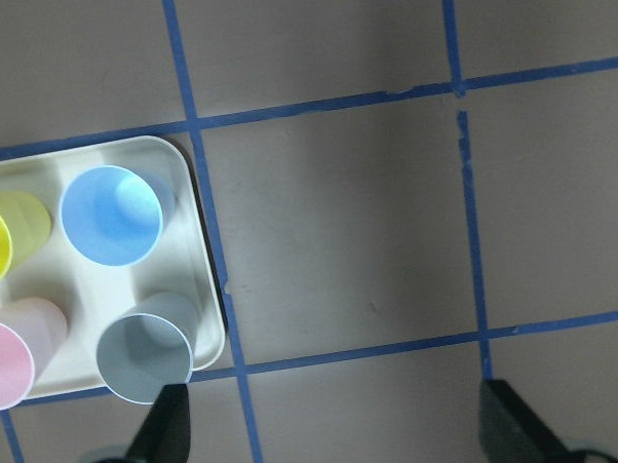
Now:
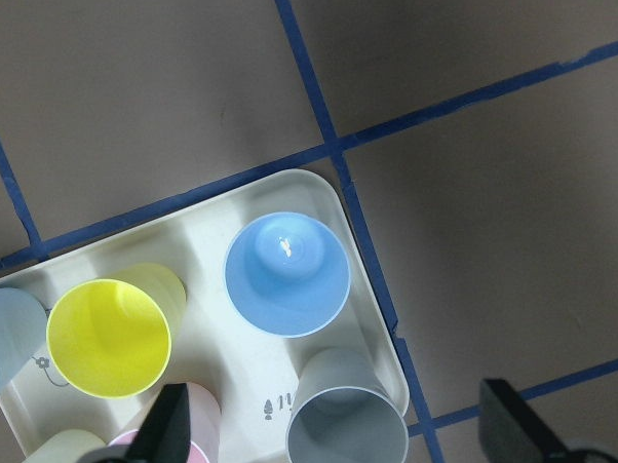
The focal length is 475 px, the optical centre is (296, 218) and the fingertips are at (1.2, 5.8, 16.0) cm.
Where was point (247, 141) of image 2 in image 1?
[121, 105]
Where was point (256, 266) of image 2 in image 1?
[110, 211]
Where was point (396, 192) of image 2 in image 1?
[240, 172]
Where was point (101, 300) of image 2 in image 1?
out of view
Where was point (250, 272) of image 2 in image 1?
[99, 214]
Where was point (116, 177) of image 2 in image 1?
[6, 115]
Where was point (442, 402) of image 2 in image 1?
[256, 353]
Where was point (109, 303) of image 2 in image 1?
out of view
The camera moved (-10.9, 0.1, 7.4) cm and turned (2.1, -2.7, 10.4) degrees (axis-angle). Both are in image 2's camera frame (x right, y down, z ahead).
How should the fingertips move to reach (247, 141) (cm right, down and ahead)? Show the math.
Match in image 1: (121, 105)
Lens distortion: small
With the camera's turn undone = (121, 105) rotated by (-2.1, 2.7, -10.4) degrees = (132, 155)
Disparity in x = 132 - 247 = -115 px
Pixels from centre = 132 - 296 = -164 px
Depth = (focal length * move right - pixels from centre * move ahead) / disparity = (475 * (-10.9) - (-164) * 7.4) / (-115) = (-5177.5 - (-1213.6)) / (-115) = -3963.9 / (-115) = 34.5 cm
Right of the camera = (x - centre x) * depth / focal length = (247 - 296) * 34.5 / 475 = -3.6 cm
Down from the camera = (y - centre y) * depth / focal length = (141 - 218) * 34.5 / 475 = -5.6 cm
Offset = (right, down, depth) - fingertips = (-3.6, -5.6, 34.5) - (1.2, 5.8, 16.0) = (-4.8, -11.4, 18.5) cm
Between the fingers? no
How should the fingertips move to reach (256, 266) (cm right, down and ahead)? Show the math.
Match in image 1: (110, 211)
Lens distortion: small
With the camera's turn undone = (110, 211) rotated by (-2.1, 2.7, -10.4) degrees = (138, 259)
Disparity in x = 138 - 256 = -118 px
Pixels from centre = 138 - 296 = -158 px
Depth = (focal length * move right - pixels from centre * move ahead) / disparity = (475 * (-10.9) - (-158) * 7.4) / (-118) = (-5177.5 - (-1169.2)) / (-118) = -4008.3 / (-118) = 34.0 cm
Right of the camera = (x - centre x) * depth / focal length = (256 - 296) * 34.0 / 475 = -2.9 cm
Down from the camera = (y - centre y) * depth / focal length = (266 - 218) * 34.0 / 475 = 3.4 cm
Offset = (right, down, depth) - fingertips = (-2.9, 3.4, 34.0) - (1.2, 5.8, 16.0) = (-4.1, -2.4, 18.0) cm
Between the fingers? no
